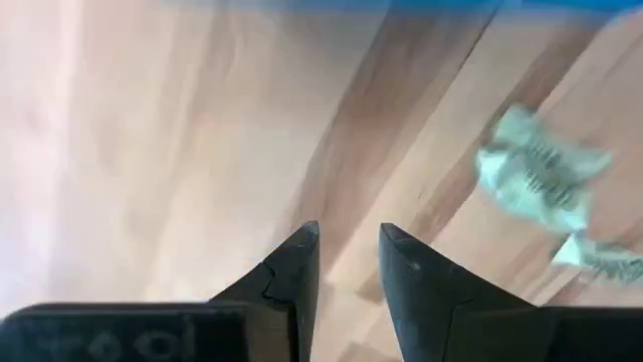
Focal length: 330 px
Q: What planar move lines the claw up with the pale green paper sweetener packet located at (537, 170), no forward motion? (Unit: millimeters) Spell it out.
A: Ninety-seven millimetres to the right / six millimetres up.
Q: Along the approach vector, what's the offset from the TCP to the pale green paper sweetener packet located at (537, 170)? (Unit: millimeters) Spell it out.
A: Sixty millimetres.
